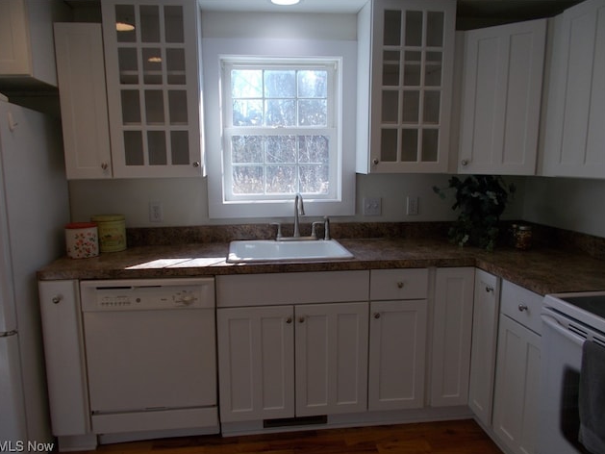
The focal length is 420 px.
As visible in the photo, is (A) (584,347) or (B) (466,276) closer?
(A) (584,347)

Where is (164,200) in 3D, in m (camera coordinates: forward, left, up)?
(2.43, 0.80, 0.15)

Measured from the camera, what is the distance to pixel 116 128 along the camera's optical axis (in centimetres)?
210

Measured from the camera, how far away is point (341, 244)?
7.83ft

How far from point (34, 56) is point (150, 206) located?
91 cm

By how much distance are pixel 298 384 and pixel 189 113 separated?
147cm

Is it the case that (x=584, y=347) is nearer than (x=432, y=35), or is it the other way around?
(x=584, y=347)

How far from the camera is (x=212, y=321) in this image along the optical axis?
198cm

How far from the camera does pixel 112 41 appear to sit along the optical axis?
2042 millimetres

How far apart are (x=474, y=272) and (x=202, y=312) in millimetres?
1337

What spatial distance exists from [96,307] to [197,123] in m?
1.01

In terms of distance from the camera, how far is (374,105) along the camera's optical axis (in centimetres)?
221

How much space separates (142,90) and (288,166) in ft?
2.99

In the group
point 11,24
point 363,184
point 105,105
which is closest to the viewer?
point 11,24

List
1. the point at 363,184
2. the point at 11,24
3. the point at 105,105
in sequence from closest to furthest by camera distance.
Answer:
the point at 11,24 → the point at 105,105 → the point at 363,184

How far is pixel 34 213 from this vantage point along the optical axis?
1925 millimetres

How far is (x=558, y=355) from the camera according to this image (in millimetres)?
1492

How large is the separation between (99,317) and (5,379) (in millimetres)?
415

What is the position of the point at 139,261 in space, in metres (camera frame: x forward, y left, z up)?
(2.03, 0.79, -0.17)

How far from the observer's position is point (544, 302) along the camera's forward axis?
1572 millimetres

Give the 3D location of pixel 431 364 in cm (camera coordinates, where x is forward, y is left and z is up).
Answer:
(214, -66, -70)

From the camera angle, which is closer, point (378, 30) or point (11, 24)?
point (11, 24)

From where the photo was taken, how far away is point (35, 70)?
5.99 feet
